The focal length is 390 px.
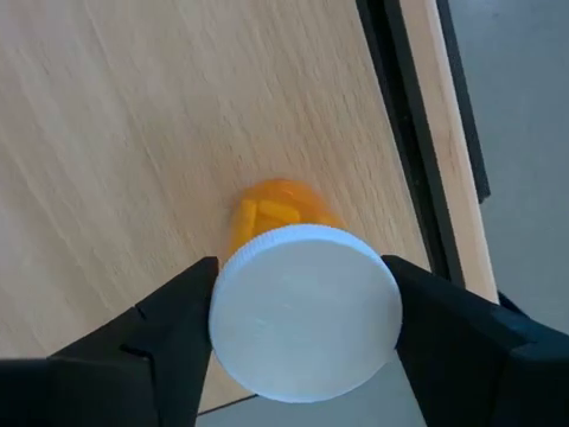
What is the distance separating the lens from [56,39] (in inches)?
4.87

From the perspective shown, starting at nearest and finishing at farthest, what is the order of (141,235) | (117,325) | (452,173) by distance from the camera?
1. (117,325)
2. (141,235)
3. (452,173)

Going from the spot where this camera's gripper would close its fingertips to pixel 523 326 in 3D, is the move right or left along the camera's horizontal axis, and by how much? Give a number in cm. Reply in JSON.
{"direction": "right", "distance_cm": 3.4}

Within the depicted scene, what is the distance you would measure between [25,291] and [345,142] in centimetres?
13.9

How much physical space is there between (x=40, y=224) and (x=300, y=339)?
0.372 feet

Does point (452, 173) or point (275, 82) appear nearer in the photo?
point (275, 82)

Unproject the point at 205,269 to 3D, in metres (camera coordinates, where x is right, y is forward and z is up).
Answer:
(-0.020, 0.096, -0.014)

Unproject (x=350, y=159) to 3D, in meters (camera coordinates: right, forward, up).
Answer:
(0.024, 0.144, 0.020)

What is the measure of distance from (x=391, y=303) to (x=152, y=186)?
0.095 metres

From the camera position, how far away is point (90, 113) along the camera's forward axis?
0.434 ft

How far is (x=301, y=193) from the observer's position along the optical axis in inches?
5.68

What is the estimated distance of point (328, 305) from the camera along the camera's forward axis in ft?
0.285

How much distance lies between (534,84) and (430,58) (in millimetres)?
1031

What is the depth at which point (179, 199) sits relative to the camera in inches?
5.68

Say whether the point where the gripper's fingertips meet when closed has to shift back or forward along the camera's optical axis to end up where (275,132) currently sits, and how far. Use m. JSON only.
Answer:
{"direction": "forward", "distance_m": 0.029}

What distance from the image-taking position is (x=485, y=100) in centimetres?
98.9

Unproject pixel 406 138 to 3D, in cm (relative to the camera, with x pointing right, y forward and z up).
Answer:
(5.0, 16.2, 3.1)

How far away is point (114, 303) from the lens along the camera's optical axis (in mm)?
156

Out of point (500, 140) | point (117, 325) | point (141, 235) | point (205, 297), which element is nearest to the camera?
point (117, 325)

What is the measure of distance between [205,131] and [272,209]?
37 millimetres

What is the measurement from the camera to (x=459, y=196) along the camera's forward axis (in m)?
0.186

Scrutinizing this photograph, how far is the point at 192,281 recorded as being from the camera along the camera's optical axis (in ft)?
0.290

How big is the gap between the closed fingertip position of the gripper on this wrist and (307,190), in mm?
45

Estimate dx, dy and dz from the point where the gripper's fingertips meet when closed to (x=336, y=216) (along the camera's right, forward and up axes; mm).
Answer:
(13, 41, 17)

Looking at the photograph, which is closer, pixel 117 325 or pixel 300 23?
pixel 117 325

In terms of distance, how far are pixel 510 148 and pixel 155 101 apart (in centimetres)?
111.2

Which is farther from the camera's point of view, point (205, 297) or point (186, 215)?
point (186, 215)
